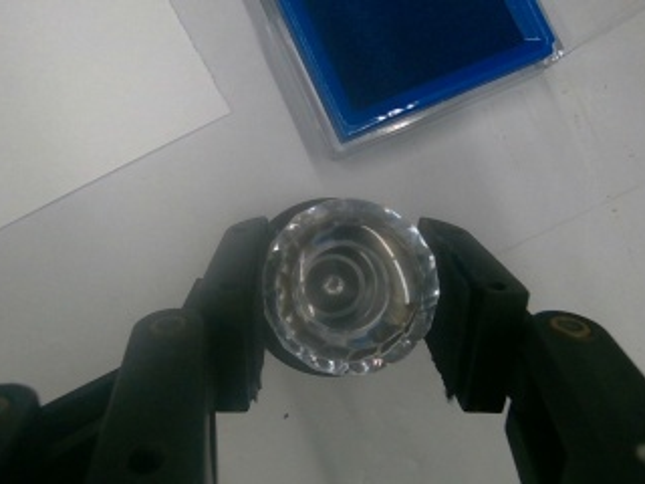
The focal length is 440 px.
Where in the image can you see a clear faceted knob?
[349,289]

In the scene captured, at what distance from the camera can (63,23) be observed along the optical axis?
0.485ft

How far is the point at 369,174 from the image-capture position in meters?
0.16

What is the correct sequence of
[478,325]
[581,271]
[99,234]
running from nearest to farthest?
[478,325] < [99,234] < [581,271]

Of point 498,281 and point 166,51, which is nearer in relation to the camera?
point 498,281

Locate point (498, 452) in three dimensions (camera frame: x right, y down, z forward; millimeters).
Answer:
(62, 75, 156)

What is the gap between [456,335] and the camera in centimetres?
8.3

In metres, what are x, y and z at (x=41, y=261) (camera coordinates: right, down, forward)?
(-0.093, 0.006, 0.141)

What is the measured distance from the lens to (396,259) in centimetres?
8.9

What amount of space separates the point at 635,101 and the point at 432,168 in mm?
88

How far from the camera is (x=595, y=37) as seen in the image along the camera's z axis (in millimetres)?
173

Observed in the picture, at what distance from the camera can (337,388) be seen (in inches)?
5.92

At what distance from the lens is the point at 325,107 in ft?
0.47

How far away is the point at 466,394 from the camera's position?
0.08m

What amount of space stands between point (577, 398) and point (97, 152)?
0.491 ft

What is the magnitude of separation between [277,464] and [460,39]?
0.16m

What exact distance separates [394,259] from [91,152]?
11.4 cm

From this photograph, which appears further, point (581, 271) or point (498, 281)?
point (581, 271)
